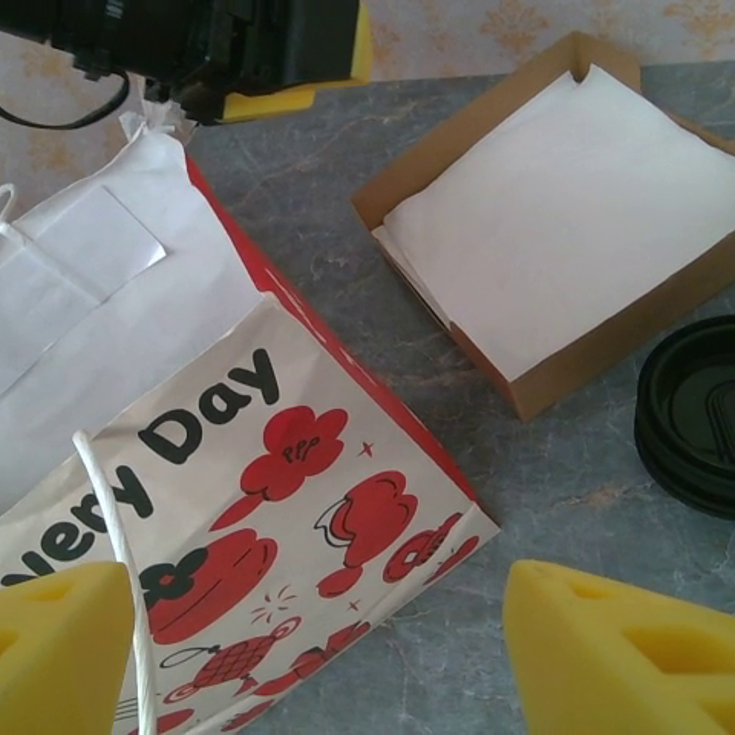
forward end effector travel left to the bag at (290, 504) (m) ... 0.10
side shift to align with the bag at (290, 504) (m; positive means right) ... -0.01
